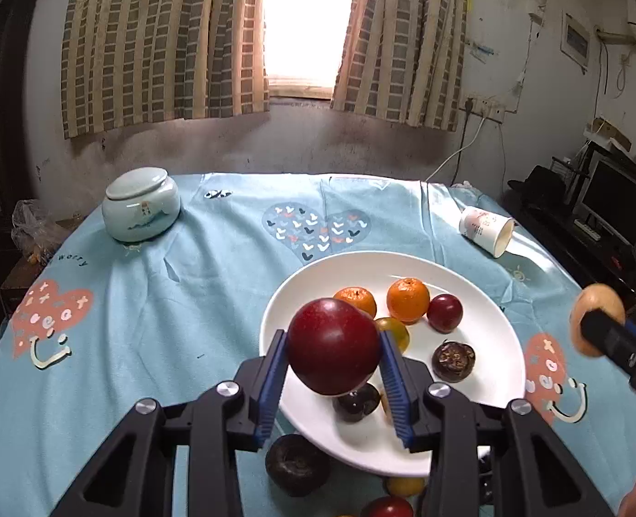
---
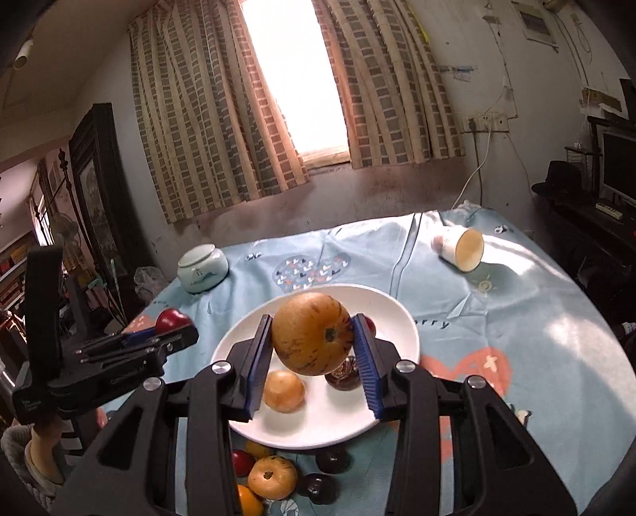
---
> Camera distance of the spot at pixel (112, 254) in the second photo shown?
Somewhere near 1297 mm.
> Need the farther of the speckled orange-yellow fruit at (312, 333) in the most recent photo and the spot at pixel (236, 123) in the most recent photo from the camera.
The spot at pixel (236, 123) in the most recent photo is farther.
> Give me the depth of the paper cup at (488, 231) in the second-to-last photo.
389 mm from the camera.
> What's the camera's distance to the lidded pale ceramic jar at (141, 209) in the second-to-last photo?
Its depth is about 343 mm.
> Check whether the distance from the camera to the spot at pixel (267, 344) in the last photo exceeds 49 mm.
yes
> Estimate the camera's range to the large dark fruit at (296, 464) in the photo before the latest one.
Maybe 153 mm.
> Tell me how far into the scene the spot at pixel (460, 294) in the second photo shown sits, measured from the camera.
The camera is 304 mm from the spot at pixel (460, 294) in the second photo shown.
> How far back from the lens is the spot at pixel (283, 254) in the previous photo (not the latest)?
372 mm from the camera.
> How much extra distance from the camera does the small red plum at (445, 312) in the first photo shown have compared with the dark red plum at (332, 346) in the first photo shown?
The gap is 165 mm.
